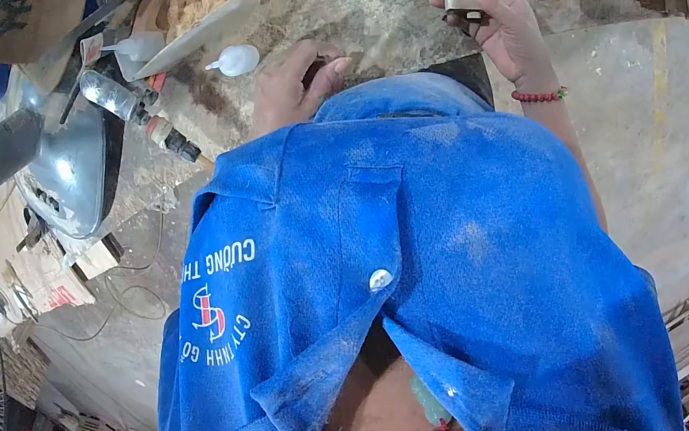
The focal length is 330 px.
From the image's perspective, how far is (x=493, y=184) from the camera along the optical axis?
0.478 ft

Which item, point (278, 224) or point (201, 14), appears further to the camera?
point (201, 14)

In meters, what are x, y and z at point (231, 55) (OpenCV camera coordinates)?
(-0.122, -0.162, 0.299)

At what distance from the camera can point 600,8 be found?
0.868 feet

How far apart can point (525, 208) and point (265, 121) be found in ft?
0.902

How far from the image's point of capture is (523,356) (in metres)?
0.121

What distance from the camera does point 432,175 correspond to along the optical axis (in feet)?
0.513

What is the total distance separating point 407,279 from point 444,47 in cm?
29.8

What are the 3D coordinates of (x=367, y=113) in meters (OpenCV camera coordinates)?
(0.018, -0.086, 0.272)

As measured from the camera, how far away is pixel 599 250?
132 mm

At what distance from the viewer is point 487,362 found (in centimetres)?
12.4

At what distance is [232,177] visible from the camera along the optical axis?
7.17 inches

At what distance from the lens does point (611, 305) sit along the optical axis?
12.4cm

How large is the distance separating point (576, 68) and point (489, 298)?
1.496 m

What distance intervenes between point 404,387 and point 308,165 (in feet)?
0.401

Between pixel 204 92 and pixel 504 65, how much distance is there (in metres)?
0.356

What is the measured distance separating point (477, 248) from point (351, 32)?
0.297m

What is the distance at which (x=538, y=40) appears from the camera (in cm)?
25.5

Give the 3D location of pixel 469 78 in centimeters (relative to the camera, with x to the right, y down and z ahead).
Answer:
(18.6, -21.3, 45.1)
